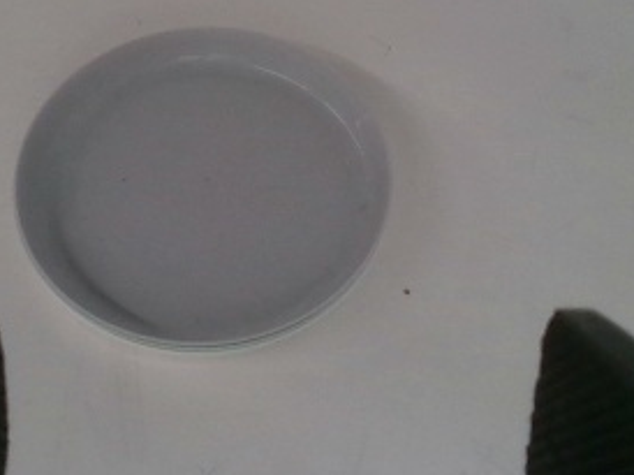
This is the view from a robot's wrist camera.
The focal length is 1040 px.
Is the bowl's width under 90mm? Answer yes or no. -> no
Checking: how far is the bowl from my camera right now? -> 531mm.
